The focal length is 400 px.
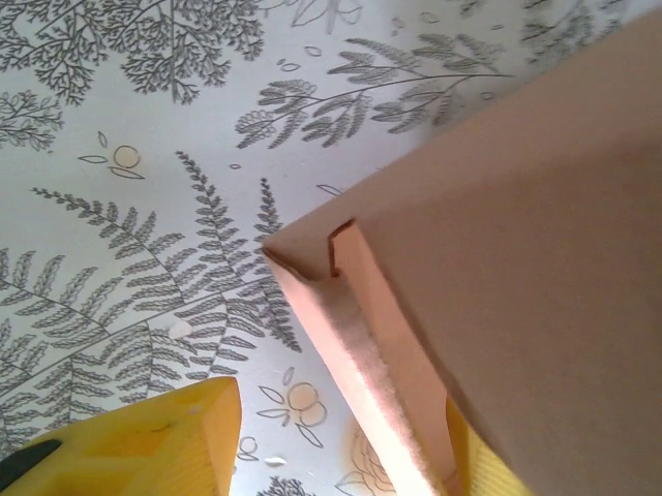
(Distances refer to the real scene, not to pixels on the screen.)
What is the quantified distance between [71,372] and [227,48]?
116 mm

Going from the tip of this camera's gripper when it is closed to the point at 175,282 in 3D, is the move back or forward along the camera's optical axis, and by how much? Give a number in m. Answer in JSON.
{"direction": "forward", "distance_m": 0.038}

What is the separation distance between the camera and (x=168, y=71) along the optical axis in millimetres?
129

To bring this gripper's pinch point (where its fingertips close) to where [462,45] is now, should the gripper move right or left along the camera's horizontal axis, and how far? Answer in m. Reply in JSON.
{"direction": "right", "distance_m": 0.048}

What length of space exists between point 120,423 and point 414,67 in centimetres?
14.4

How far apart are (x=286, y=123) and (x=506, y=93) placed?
0.09 m

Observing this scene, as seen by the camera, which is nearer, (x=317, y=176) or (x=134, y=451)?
(x=134, y=451)

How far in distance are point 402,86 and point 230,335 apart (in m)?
0.11

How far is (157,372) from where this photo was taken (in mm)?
132

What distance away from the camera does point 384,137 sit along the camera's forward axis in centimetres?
14.8

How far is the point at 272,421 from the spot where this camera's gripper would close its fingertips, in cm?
6.0

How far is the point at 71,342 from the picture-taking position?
0.411 ft

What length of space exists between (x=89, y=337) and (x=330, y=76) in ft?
0.39

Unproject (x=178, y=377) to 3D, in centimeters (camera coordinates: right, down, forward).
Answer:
(-5.2, 4.3, 13.3)

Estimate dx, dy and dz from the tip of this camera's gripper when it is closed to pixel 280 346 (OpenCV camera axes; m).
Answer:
(-0.021, 0.000, 0.048)

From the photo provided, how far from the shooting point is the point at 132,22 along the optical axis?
126mm

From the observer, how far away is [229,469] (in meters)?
0.09

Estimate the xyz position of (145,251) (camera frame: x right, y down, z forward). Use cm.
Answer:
(-6.1, 0.1, 13.0)

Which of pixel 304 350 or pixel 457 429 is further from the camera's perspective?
pixel 304 350

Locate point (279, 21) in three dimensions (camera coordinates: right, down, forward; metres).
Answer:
(-0.019, -0.078, 0.137)

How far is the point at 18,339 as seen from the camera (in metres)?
0.12

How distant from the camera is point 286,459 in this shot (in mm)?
143

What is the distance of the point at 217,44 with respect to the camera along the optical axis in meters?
0.13

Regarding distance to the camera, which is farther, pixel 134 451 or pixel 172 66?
pixel 172 66

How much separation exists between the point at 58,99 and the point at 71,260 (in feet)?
0.16
